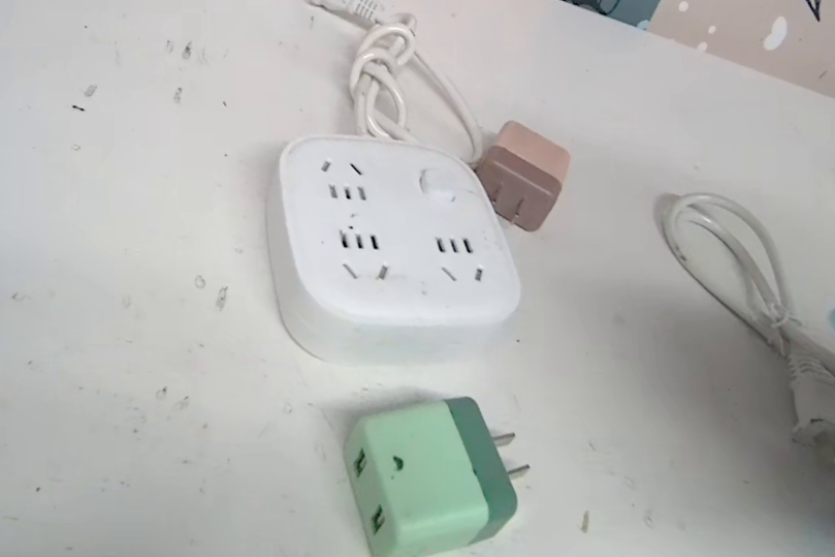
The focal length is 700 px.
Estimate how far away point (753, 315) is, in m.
0.37
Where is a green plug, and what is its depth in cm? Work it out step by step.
Position in the image: (429, 480)
Edges: (354, 496), (501, 461)
Size in the image = sqrt((501 - 354)^2 + (496 - 461)^2) = 151 px
Real size: about 4.9 cm
Distance from the camera = focal length * real size / size in the image = 700 * 4.9 / 151 = 22.7 cm
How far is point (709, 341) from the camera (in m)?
0.35
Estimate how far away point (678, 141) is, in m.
0.48
